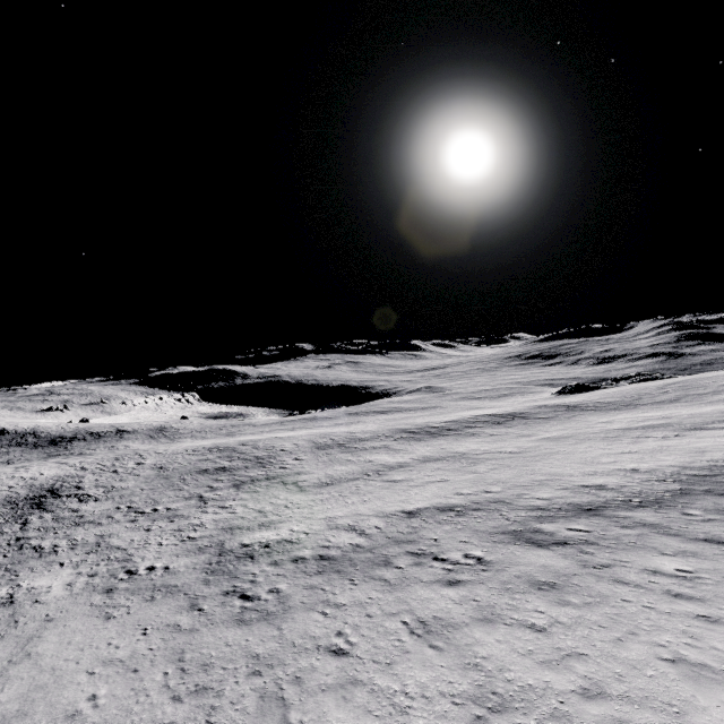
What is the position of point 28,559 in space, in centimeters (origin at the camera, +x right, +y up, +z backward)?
(-2026, -1201, -2202)

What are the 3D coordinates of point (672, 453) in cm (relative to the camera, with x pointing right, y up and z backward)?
(1939, -569, -2261)

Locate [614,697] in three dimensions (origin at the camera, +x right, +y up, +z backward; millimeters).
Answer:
(5045, -6692, -7223)

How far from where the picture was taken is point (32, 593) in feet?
58.4

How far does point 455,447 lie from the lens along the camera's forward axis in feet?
124

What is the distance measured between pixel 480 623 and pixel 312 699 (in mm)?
4732

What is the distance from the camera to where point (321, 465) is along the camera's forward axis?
120 feet

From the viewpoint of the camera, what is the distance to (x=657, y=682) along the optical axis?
7.39 m

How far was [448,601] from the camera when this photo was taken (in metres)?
11.3

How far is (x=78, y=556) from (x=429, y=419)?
47.5 m

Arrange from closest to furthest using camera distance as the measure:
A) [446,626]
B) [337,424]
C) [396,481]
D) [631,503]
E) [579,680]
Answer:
[579,680]
[446,626]
[631,503]
[396,481]
[337,424]

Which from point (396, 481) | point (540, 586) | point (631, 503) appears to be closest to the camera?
point (540, 586)

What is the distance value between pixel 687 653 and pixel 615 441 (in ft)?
78.9

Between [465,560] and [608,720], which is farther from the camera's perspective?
[465,560]

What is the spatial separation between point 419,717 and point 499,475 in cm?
1842

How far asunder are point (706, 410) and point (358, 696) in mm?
43962

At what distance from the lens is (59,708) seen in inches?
384

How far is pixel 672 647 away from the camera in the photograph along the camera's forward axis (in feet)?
26.8

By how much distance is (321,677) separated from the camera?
909cm

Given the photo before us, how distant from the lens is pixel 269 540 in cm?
1950

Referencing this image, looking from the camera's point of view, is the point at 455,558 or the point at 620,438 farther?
the point at 620,438

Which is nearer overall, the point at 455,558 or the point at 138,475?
the point at 455,558

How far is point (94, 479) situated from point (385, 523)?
35.3 m
